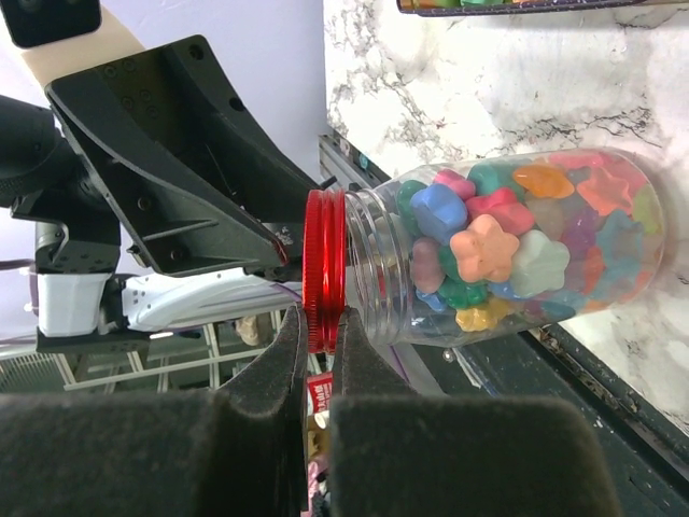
am i right that the point at (114, 254) is further from camera than the point at (654, 145)
True or false?
true
Looking at this photo, what's the depth of the point at (71, 107) in millimetres?
150
The point at (615, 60) is how far from the camera in millimetres?
176
